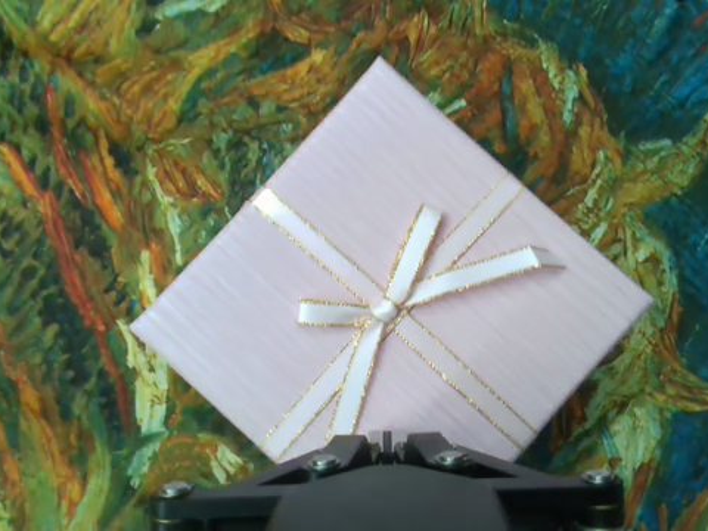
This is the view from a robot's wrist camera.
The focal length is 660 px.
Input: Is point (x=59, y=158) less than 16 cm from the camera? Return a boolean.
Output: false
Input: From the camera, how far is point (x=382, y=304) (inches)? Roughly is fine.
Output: about 11 in
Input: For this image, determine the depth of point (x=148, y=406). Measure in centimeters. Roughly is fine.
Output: about 34 cm
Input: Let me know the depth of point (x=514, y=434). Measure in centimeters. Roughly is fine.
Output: about 28 cm
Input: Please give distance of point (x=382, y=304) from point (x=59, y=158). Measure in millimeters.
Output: about 174 mm
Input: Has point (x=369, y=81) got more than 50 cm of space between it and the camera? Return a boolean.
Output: false
